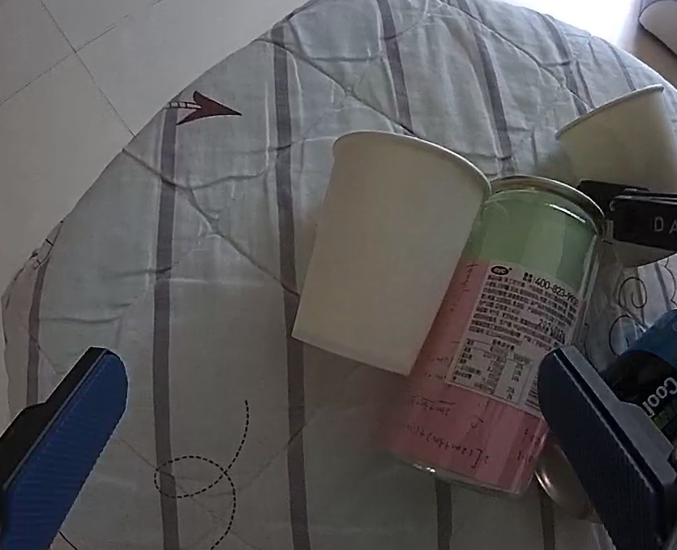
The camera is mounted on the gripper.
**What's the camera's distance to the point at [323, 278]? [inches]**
8

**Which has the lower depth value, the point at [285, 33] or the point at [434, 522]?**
point at [434, 522]

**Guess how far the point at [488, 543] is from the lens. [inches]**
9

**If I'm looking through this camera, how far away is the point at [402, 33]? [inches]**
11

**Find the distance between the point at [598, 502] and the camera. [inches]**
3

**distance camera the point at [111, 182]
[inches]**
9

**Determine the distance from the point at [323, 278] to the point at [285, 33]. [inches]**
7

